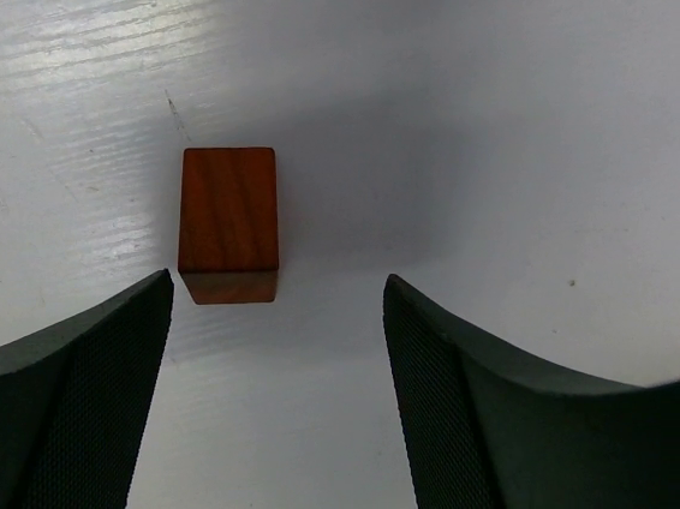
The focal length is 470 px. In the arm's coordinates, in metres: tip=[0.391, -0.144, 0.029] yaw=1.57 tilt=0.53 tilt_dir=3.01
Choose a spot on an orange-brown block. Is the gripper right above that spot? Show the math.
Orange-brown block: pixel (230, 222)
Where the gripper would land: (275, 279)
Gap right in the picture ≈ -0.013 m
Gap up in the picture ≈ 0.019 m
Picture right, in the arm's axes = (cos(yaw), sin(yaw)) = (cos(1.57), sin(1.57)) = (0.001, 1.000)
Picture up, in the arm's axes = (-sin(yaw), cos(yaw)) = (-1.000, 0.001)
Move = gap right × picture right + gap up × picture up = -0.013 × (0.001, 1.000) + 0.019 × (-1.000, 0.001) = (-0.019, -0.013) m
New position = tip + move = (0.391, -0.144) + (-0.019, -0.013) = (0.372, -0.157) m
Distance to move = √((-0.019)² + (-0.013)²) = 0.023 m
Lined up (within 0.02 m)? 0.023 ≥ 0.02, so no
